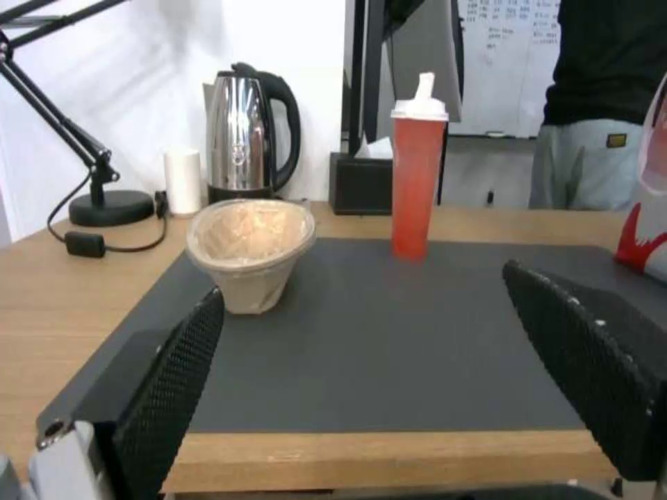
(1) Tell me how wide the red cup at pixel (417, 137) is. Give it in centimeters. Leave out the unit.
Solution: 6.4
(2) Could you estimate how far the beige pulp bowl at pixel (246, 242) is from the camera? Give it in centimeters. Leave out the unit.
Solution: 48.8
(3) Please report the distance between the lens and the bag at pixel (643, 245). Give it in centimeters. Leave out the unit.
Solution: 55.3
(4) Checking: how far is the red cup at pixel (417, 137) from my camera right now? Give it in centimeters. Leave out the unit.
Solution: 49.7
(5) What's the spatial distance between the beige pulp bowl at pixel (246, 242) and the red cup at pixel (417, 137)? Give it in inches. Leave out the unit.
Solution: 10.8
